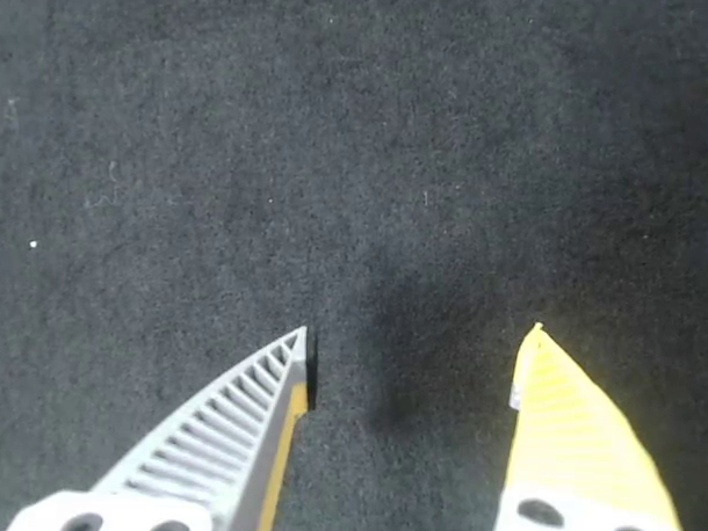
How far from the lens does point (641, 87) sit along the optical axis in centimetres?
14.6

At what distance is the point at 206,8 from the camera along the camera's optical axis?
165mm

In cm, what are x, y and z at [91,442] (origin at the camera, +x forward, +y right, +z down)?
(15.8, -7.9, 5.3)

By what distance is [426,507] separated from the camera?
14.3 cm

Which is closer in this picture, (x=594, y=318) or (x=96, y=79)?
(x=594, y=318)

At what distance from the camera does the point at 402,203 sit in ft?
0.497

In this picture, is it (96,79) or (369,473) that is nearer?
(369,473)

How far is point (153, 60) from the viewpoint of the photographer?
166mm

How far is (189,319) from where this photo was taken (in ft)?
0.515

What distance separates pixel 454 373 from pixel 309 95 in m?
0.091

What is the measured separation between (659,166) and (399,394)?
0.305ft

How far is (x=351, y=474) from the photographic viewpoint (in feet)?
0.482

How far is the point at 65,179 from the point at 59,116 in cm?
2.1

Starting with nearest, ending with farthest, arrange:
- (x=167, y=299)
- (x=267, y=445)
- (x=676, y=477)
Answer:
(x=267, y=445) → (x=676, y=477) → (x=167, y=299)

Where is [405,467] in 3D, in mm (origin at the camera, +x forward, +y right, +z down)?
(145, 14, 55)

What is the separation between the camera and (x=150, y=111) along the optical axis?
0.540 ft

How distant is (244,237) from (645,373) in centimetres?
11.5

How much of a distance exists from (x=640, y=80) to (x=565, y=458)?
0.111 meters

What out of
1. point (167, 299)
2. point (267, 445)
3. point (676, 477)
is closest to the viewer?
point (267, 445)

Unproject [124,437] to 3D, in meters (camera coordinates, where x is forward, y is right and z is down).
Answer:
(0.156, -0.068, 0.051)

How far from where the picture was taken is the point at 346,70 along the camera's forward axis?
0.516ft

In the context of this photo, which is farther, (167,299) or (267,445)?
(167,299)

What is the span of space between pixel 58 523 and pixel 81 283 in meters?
0.107
